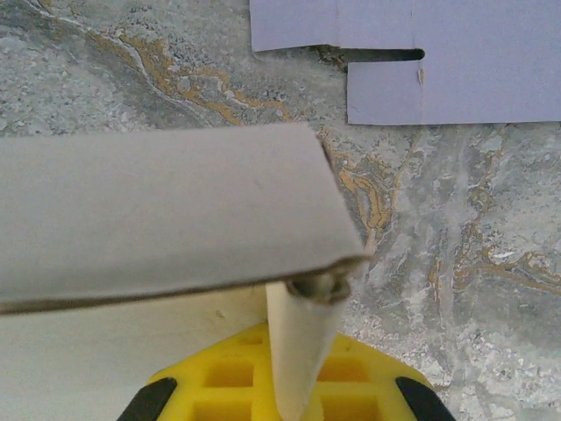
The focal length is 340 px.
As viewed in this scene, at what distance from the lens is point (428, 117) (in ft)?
0.45

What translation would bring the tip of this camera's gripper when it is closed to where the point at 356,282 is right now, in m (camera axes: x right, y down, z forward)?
(0.030, -0.005, 0.049)

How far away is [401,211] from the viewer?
0.14 m

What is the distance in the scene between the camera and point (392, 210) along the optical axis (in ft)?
0.47

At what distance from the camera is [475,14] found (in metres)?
0.14

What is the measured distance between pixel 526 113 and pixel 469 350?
0.11 meters

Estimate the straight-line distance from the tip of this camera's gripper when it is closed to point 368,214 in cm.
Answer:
6.9

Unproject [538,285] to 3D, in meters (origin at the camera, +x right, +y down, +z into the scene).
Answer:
(0.119, 0.034, 0.157)

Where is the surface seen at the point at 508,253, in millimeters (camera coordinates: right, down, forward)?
(103, 19, 154)

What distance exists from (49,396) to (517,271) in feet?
0.65

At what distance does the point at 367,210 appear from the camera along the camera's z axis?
0.14 m

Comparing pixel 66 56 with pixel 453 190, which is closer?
pixel 66 56

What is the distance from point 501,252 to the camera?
15.3 centimetres

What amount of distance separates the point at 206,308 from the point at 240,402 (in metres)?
0.07

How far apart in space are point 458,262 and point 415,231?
0.082ft

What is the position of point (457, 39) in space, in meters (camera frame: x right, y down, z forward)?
(0.072, -0.070, 0.139)

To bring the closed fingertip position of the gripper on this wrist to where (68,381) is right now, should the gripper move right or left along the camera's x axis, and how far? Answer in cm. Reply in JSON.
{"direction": "left", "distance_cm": 7.9}

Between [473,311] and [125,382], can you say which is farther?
[473,311]

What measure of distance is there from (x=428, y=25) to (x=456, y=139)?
48mm

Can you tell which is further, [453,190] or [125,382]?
[453,190]

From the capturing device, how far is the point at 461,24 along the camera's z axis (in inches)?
5.43

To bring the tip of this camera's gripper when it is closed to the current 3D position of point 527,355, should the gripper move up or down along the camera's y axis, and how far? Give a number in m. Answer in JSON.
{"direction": "down", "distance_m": 0.032}

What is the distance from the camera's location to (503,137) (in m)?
0.15

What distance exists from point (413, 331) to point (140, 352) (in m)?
0.11

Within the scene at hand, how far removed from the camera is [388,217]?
144 millimetres
